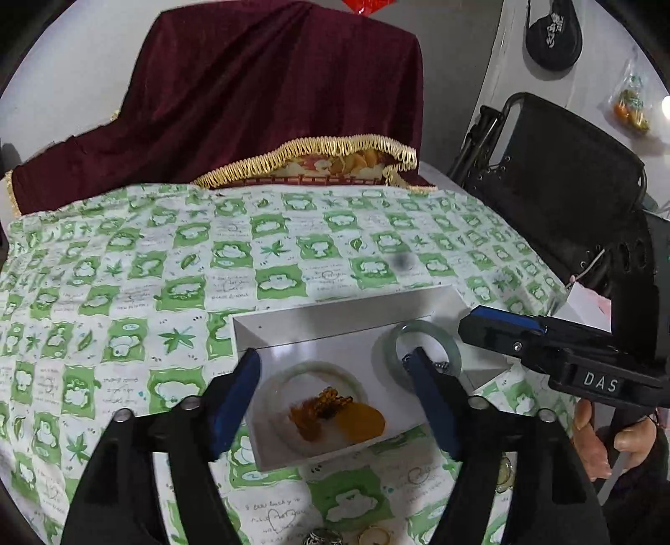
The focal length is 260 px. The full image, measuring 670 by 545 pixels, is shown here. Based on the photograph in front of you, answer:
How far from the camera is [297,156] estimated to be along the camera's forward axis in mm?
365

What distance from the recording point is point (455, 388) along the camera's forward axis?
7.9cm

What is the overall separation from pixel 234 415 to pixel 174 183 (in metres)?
0.351

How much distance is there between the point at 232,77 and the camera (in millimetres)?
226

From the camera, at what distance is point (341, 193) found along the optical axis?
387mm

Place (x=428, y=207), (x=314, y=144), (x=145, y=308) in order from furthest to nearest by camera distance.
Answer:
1. (x=428, y=207)
2. (x=314, y=144)
3. (x=145, y=308)

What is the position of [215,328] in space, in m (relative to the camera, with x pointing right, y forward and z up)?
(-0.095, 0.186, -0.035)

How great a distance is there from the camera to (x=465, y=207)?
1.552ft

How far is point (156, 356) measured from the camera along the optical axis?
15.3 centimetres

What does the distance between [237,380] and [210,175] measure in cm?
34.1

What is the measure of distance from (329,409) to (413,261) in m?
0.203

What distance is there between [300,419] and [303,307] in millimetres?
73

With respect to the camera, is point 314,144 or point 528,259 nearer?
point 314,144

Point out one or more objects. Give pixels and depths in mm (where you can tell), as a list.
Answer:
- pale bangle (293,373)
- maroon gold-fringed cloth (272,97): 273 mm
- white open box (335,331): 202 mm
- black folding chair (557,180)
- grey-green jade bangle (423,340)

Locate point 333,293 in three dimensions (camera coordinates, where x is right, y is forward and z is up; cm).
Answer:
(-0.2, 23.6, -0.8)

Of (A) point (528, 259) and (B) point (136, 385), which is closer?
(B) point (136, 385)

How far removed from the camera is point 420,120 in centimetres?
34.0

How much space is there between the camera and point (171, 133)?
236mm
